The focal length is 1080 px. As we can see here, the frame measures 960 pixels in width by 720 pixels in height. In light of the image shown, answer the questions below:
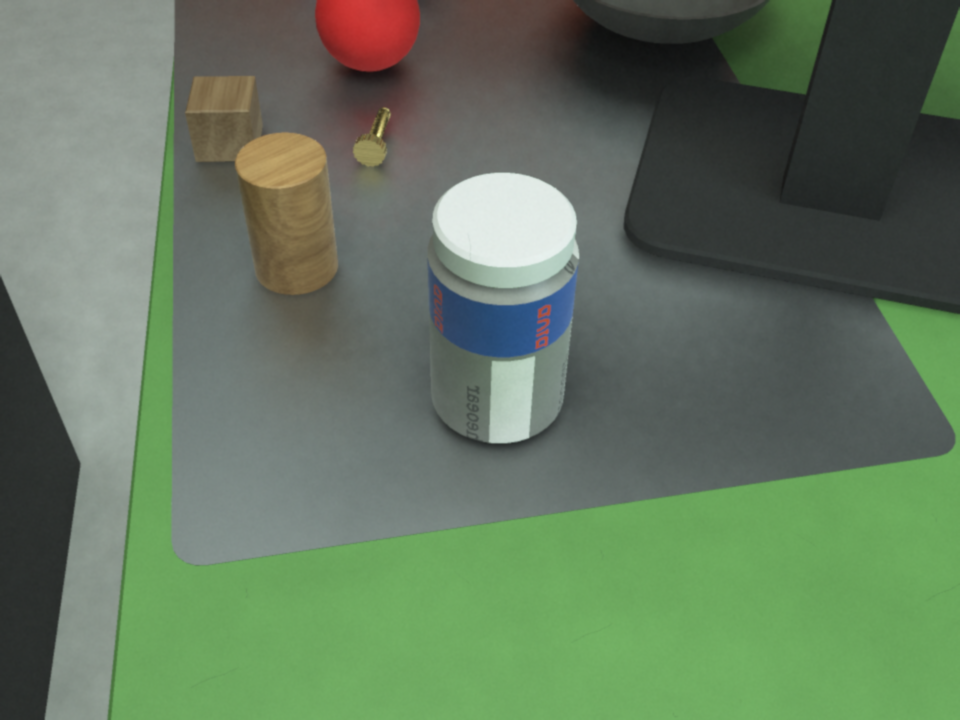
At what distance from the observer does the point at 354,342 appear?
54.4cm

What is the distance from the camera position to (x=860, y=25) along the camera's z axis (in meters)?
0.523

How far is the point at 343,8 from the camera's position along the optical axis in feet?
2.166

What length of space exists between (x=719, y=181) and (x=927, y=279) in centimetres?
12.6

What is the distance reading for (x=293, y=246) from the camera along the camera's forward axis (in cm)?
54.2

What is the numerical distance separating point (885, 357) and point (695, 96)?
223mm

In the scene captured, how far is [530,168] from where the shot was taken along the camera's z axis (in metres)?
0.642

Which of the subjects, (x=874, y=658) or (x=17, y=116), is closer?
(x=874, y=658)

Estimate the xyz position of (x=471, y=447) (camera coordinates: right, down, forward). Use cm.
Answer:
(-0.4, 4.0, 50.0)

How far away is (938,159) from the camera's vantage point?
63.8cm

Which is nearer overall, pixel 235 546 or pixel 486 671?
pixel 486 671

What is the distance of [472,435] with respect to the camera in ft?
1.621

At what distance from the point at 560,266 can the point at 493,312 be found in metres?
0.032

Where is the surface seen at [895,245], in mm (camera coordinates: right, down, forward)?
(225, -62, 585)

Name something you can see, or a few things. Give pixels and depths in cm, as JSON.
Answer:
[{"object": "bolt", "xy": [373, 142], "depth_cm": 62.8}, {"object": "cube", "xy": [222, 116], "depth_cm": 61.8}]

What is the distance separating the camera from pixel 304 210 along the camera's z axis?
0.528 metres

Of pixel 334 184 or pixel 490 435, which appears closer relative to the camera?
pixel 490 435

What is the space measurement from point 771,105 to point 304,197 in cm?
31.5
